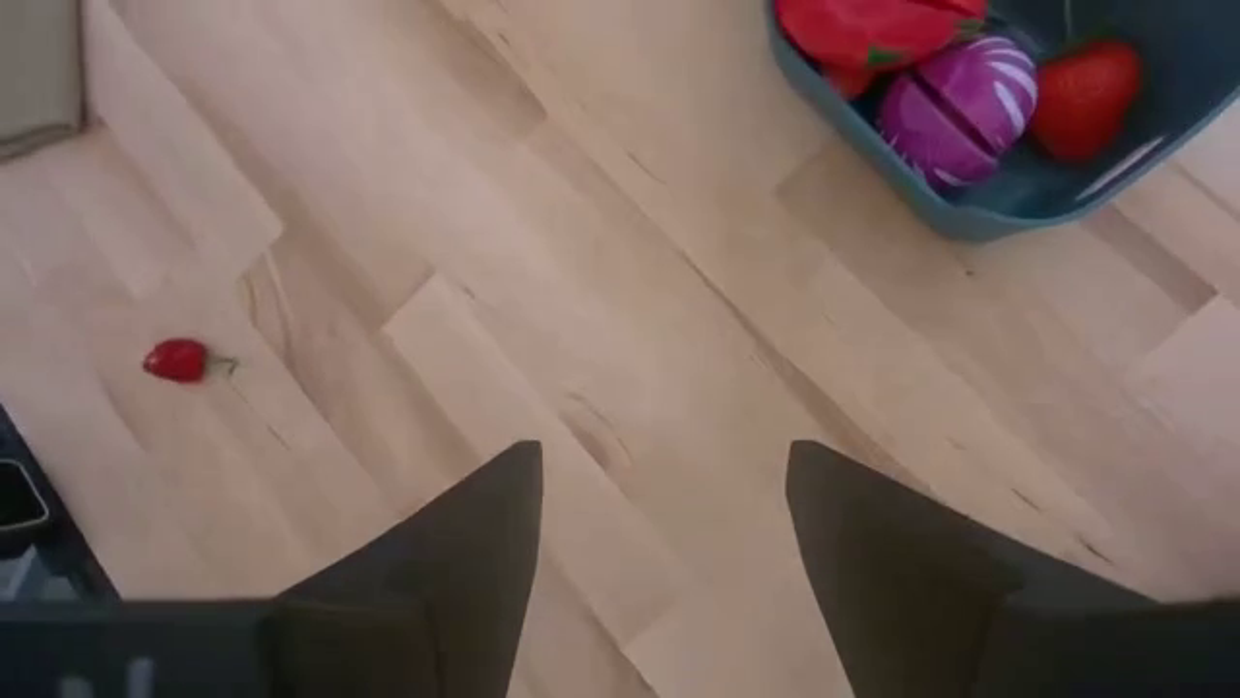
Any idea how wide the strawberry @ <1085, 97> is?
3.3 centimetres.
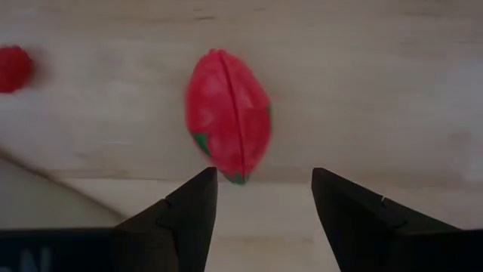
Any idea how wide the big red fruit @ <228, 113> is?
5.7 centimetres.
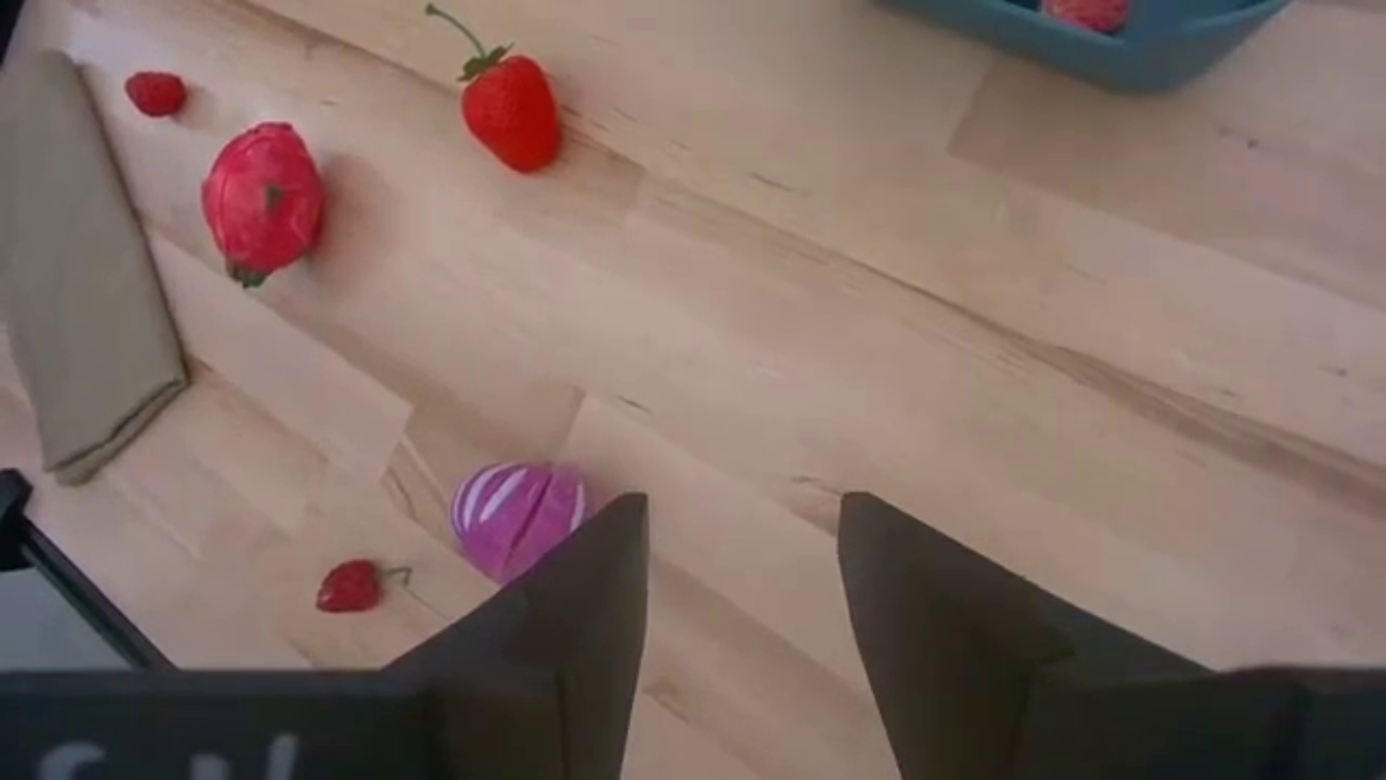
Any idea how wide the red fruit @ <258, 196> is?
5.1 centimetres.
